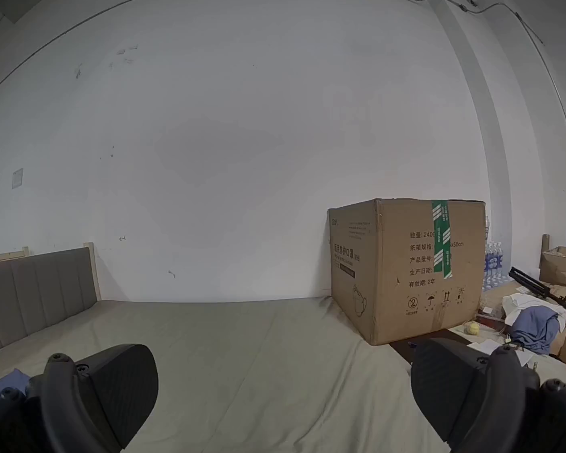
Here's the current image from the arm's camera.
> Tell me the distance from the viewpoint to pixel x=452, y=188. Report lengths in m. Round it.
1.3 m
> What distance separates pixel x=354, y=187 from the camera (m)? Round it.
1.3 m
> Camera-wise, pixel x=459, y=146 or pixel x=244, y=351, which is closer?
Pixel x=244, y=351
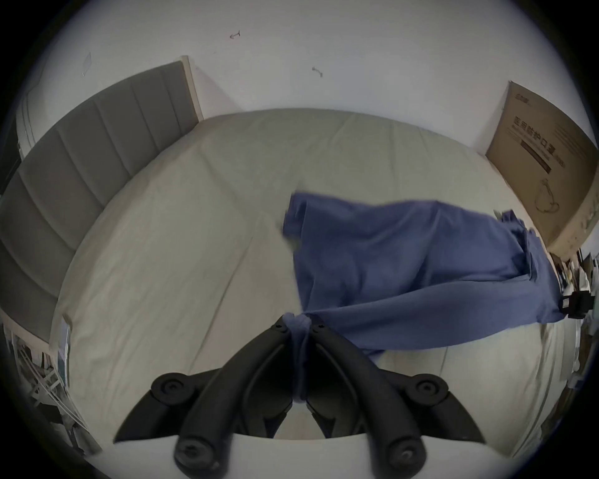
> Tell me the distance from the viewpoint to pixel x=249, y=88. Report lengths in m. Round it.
0.6 m
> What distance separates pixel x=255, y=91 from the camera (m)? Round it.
0.6 m
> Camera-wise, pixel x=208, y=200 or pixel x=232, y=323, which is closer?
Pixel x=232, y=323
